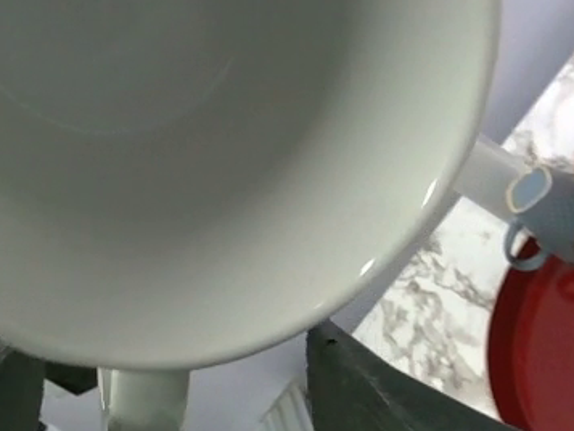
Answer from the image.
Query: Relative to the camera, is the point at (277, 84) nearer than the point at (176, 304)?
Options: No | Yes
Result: No
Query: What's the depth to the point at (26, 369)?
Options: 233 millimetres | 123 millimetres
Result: 123 millimetres
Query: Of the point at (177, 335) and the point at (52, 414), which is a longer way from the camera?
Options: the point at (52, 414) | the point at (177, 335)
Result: the point at (52, 414)
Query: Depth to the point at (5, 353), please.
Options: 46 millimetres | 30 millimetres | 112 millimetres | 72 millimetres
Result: 112 millimetres
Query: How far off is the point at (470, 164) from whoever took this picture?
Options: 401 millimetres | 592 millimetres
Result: 592 millimetres
